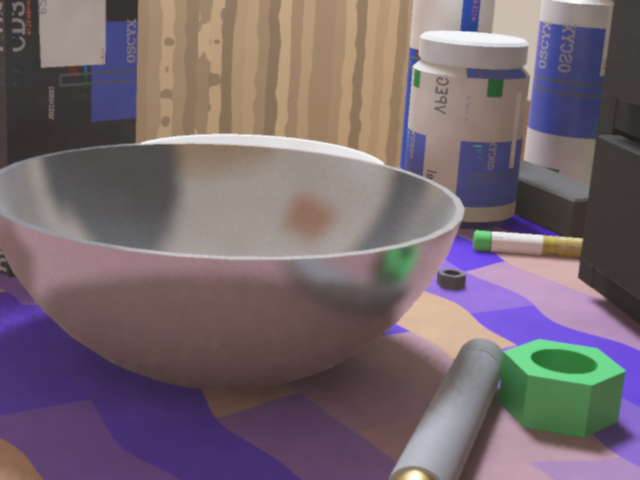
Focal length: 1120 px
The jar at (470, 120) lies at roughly 25.3 inches from the camera.
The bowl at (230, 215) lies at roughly 20.5 inches from the camera.
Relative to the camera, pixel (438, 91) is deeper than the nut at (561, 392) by 9.8 inches.
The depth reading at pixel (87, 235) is 19.2 inches.
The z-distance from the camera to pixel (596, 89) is 29.4 inches.
